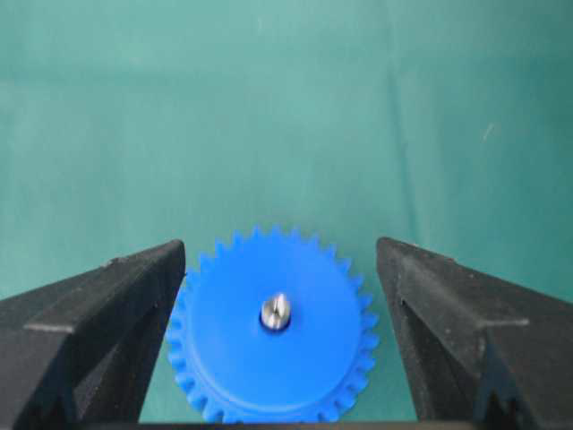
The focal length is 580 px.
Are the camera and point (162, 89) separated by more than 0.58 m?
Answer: No.
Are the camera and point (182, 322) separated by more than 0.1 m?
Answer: Yes.
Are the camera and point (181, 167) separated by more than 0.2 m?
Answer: Yes.
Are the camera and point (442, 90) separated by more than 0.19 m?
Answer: Yes.
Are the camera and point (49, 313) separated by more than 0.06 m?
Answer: Yes.
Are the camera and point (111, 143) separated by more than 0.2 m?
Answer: Yes.
